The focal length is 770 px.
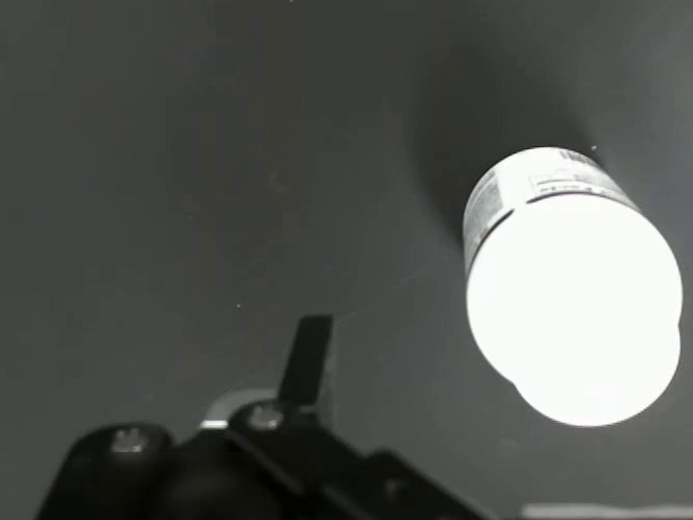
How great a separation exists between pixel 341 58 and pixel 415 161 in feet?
0.14

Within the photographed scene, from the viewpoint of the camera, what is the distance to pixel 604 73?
0.25 m

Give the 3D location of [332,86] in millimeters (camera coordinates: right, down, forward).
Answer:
(-4, -59, 259)

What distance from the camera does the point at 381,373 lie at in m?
0.29

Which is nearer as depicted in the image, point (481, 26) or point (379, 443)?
point (481, 26)

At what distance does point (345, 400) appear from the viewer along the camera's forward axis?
301mm

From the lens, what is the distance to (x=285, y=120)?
265mm

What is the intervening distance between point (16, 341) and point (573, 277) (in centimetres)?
22.5

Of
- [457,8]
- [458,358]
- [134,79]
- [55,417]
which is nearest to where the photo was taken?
[457,8]

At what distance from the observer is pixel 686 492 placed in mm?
300

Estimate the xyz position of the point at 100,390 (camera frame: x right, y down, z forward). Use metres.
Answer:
(-0.097, 0.052, 0.312)

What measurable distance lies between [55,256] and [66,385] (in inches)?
2.17

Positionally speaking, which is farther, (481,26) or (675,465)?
(675,465)

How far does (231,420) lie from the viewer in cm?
11.6

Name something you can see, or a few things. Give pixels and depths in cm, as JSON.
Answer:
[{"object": "bottle", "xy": [572, 294], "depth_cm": 18.0}]

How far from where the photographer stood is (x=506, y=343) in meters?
0.18

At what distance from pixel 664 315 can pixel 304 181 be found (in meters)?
0.14

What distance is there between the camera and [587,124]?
0.25 meters
